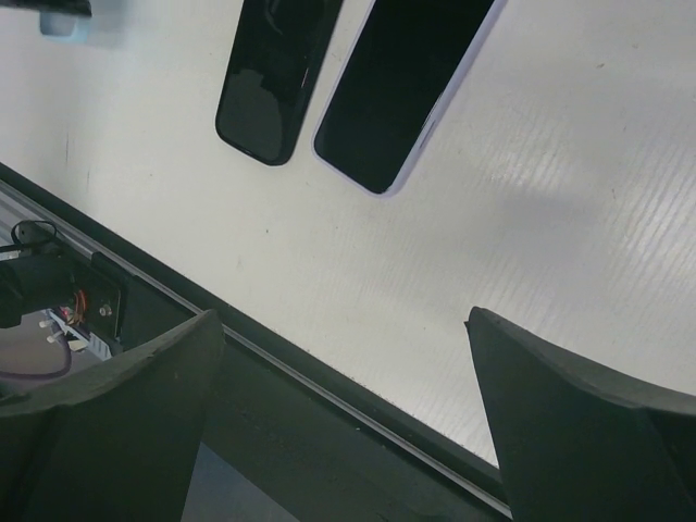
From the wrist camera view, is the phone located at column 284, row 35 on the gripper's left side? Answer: yes
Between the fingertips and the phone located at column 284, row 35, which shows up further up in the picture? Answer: the phone located at column 284, row 35
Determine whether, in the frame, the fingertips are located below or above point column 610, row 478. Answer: above
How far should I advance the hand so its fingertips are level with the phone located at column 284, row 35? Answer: 23.7 cm
